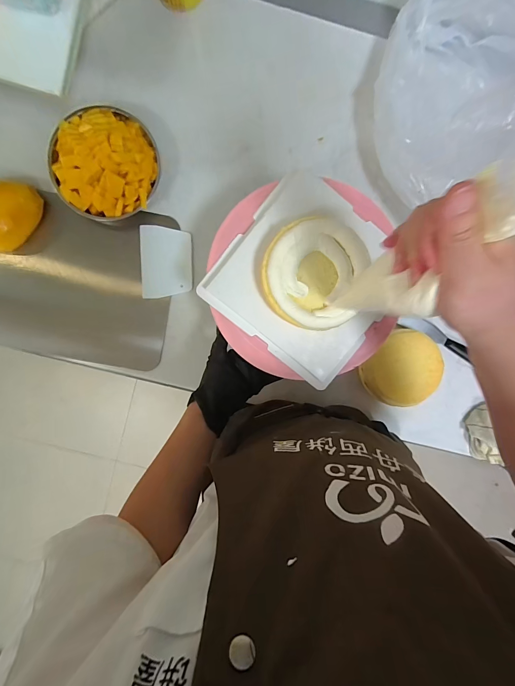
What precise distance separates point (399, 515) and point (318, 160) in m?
0.587

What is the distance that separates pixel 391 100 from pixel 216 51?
32.3cm

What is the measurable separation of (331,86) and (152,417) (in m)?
1.443

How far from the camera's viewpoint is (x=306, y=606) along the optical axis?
0.618ft

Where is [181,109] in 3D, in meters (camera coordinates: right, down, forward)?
(-0.139, -0.427, 0.560)

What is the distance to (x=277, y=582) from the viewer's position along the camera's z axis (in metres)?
0.202

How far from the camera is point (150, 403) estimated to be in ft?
4.988

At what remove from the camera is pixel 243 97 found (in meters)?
0.554

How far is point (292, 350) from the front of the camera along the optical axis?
449 millimetres

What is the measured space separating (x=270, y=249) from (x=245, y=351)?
152 millimetres

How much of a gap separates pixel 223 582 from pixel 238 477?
10.2 cm

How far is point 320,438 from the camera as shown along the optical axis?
0.363 meters

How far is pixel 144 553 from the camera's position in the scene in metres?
0.312

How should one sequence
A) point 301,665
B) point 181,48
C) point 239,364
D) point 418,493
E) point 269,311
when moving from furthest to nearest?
point 181,48 > point 239,364 > point 269,311 > point 418,493 > point 301,665

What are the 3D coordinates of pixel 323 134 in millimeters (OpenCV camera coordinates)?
(123, -391, 575)

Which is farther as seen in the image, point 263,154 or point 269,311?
point 263,154

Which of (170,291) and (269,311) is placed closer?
(269,311)

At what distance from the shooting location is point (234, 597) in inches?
7.51

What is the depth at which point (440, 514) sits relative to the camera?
0.889 ft

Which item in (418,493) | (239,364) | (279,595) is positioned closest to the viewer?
(279,595)

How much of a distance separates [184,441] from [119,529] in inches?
5.99

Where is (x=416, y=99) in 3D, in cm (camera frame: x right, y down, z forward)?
(27.3, -41.8, 52.6)

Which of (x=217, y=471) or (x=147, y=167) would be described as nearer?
(x=217, y=471)
